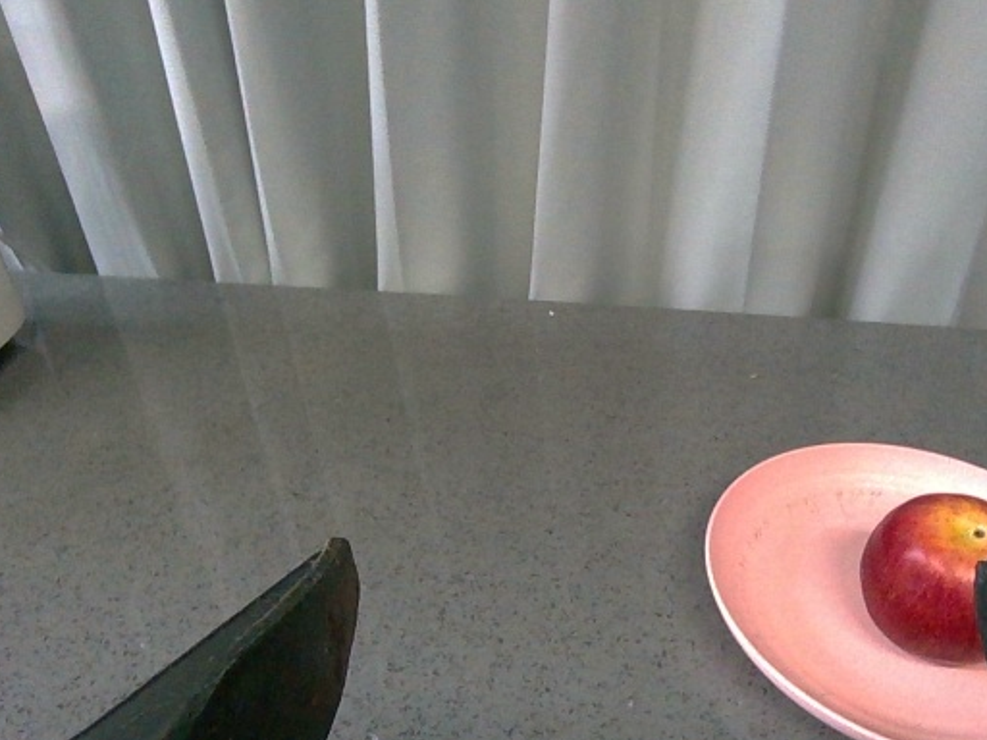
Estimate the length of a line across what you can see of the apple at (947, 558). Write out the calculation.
Real size ≈ 8.1 cm
Opposite edges: (898, 644), (983, 499)
Size in the image = √((983 - 898)² + (644 - 499)²) = 168 px
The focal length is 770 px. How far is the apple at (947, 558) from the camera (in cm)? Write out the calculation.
Depth = focal length · real size / size in the image = 770 · 8.1 / 168 = 37.1 cm
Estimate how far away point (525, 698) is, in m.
0.36
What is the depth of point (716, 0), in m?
0.59
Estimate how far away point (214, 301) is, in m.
0.75
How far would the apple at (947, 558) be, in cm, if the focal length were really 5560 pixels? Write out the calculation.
Depth = focal length · real size / size in the image = 5560 · 8.1 / 168 = 268.1 cm
